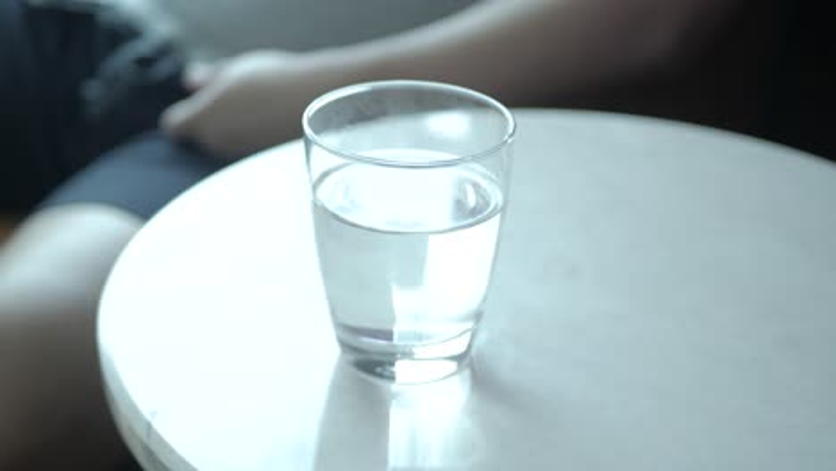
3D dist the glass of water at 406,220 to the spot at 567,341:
95 millimeters
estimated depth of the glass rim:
719 millimeters
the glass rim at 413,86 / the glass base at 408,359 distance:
127 millimeters
